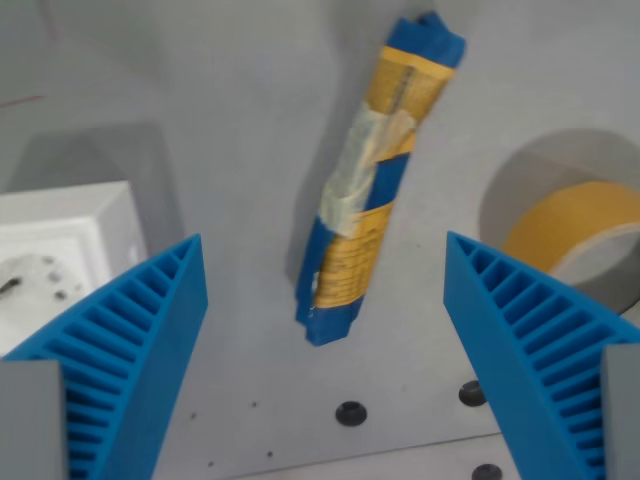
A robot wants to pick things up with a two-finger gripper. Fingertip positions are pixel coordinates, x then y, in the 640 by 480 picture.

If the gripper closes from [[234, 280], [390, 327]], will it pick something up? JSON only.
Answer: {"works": false, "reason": "off_balance"}

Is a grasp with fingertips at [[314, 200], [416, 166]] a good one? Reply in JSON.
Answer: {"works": false, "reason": "slips"}

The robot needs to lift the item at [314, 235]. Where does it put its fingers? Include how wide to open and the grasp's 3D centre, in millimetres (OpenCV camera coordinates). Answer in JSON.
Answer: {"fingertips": [[302, 171], [416, 203]], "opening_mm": 56, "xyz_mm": [18, -31, 282]}

